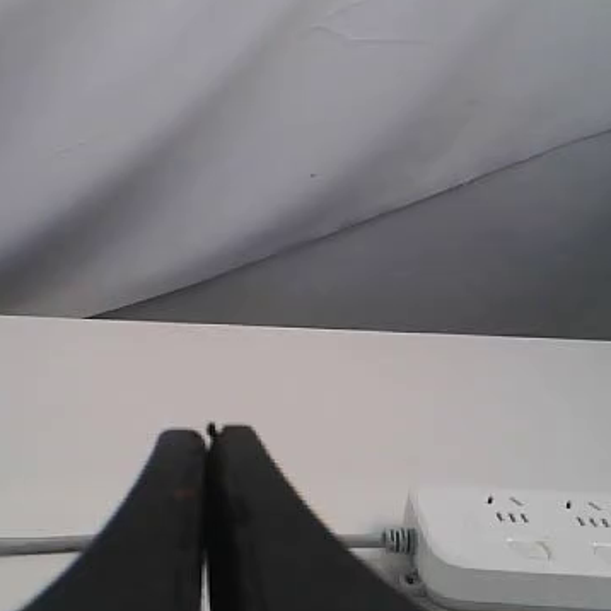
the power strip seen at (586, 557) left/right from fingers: 186 millimeters right
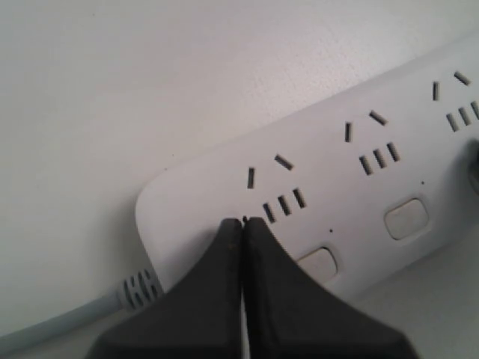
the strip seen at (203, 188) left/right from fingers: 14 millimeters left
